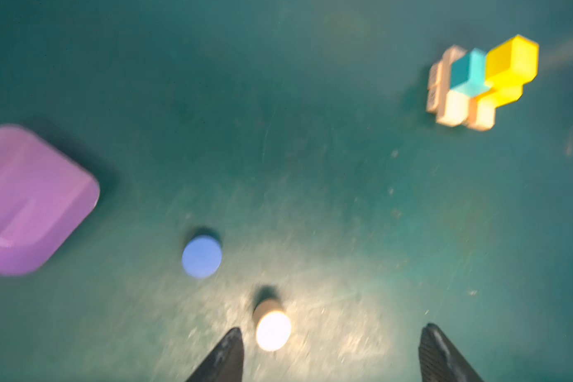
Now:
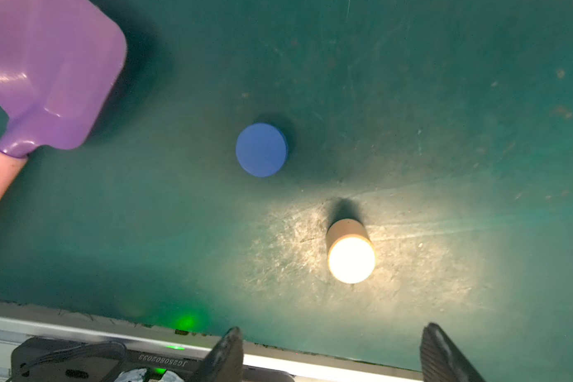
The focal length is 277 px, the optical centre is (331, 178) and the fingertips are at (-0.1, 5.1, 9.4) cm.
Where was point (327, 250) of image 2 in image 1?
[254, 327]
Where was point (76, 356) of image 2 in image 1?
out of view
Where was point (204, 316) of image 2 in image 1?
out of view
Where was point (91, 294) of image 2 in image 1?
out of view
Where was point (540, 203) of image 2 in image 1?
[393, 270]
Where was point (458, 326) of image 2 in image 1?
[355, 372]
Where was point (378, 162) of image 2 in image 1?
[288, 255]
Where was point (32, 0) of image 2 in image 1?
[14, 160]
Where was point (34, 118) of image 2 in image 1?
out of view
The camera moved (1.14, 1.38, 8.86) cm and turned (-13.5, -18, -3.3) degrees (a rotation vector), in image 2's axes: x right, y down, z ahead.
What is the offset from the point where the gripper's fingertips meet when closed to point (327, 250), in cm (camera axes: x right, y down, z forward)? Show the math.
Match in image 1: (254, 327)
Lens distortion: small, but non-square pixels can throw off triangulation
Depth by eye: about 17.0 cm
Right of the camera: about -0.3 cm
Down from the camera: about 4.1 cm
From the fingertips = (right, down, depth) - fingertips = (-0.3, 4.1, 17.0) - (-0.1, 5.1, 9.4) = (-0.2, -1.0, 7.6) cm
Between the fingers? no
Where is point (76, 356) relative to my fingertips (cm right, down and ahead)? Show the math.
Match in image 1: out of view, so can't triangulate
Depth by eye: about 19.2 cm
Right of the camera: about -17.8 cm
Down from the camera: about 11.5 cm
From the fingertips = (right, down, depth) - fingertips = (-17.8, 11.5, 19.2) - (-0.1, 5.1, 9.4) = (-17.7, 6.4, 9.8) cm
Between the fingers? no
